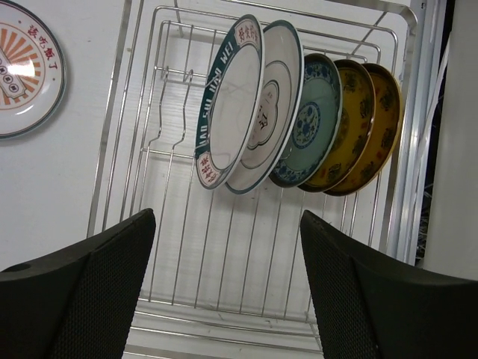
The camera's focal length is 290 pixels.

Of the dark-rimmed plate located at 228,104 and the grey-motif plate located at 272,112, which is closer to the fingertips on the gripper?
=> The grey-motif plate
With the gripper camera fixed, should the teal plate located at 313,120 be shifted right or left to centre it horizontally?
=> Left
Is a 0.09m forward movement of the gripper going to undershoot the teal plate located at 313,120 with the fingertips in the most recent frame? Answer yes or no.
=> Yes
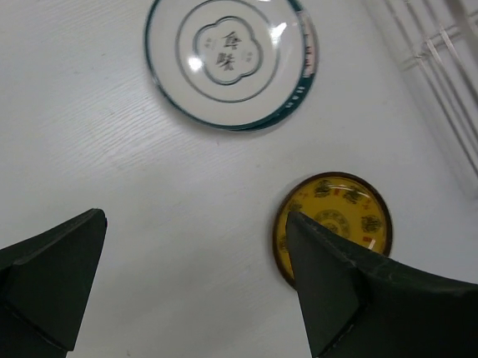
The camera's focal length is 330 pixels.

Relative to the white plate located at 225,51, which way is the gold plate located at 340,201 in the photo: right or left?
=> Right
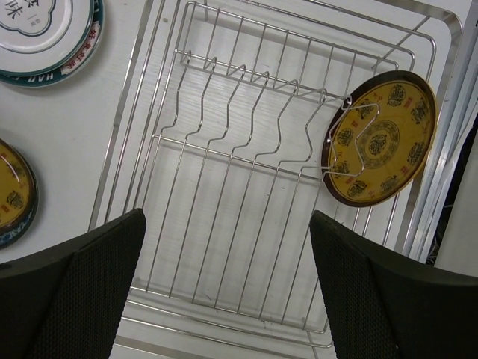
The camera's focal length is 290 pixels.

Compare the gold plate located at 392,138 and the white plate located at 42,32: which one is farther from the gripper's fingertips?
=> The white plate
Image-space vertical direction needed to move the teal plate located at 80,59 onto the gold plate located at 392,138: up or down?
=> Down
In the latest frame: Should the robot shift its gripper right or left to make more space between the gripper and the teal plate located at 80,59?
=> Right
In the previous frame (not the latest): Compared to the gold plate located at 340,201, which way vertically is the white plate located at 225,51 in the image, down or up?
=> Up
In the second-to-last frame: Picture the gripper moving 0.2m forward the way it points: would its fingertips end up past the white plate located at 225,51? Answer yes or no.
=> No
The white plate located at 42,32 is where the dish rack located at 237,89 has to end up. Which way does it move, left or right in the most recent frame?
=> Left
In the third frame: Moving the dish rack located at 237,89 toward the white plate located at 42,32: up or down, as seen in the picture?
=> Up
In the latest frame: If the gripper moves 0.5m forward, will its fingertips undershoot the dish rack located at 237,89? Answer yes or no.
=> No
